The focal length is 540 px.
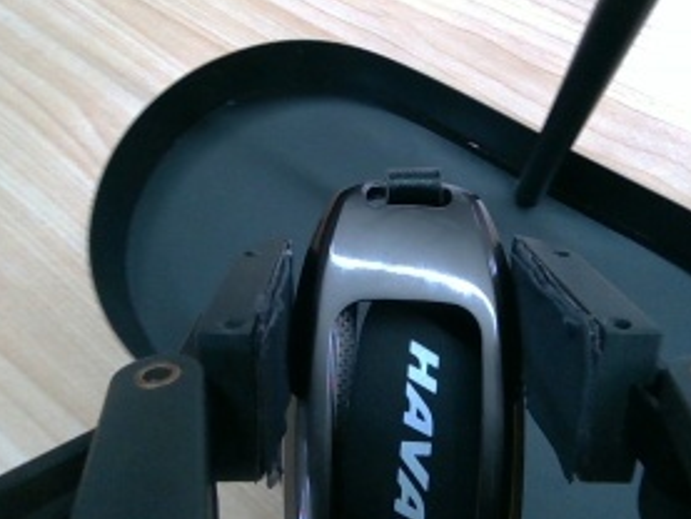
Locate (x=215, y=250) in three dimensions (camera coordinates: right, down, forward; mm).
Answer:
(-55, -4, 234)

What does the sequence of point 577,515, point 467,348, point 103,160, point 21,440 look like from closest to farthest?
point 467,348 < point 577,515 < point 21,440 < point 103,160

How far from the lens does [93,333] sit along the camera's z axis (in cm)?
22.9

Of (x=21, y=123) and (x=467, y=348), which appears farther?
(x=21, y=123)

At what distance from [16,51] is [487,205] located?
0.832 feet

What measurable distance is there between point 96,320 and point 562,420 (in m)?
0.206

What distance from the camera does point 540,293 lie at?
8.3cm

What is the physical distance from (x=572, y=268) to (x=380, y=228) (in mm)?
33

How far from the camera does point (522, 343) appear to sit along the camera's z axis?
0.297ft

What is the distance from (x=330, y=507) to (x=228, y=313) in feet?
0.111

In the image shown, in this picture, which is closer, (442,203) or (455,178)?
(442,203)

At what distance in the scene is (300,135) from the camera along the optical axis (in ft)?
0.811

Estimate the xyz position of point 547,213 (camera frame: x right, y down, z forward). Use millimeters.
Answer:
(84, -19, 223)

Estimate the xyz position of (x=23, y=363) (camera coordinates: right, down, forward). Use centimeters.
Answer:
(-13.4, 4.3, 22.8)

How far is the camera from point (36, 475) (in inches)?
2.45

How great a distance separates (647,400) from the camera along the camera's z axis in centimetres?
6.7

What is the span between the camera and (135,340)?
0.702 feet

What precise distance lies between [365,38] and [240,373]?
22.8cm

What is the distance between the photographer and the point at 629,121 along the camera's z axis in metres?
0.234

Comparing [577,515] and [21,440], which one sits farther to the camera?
[21,440]

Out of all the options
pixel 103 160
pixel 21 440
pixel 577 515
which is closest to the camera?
pixel 577 515

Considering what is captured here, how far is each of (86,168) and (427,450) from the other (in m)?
0.230

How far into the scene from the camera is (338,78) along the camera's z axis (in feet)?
0.803
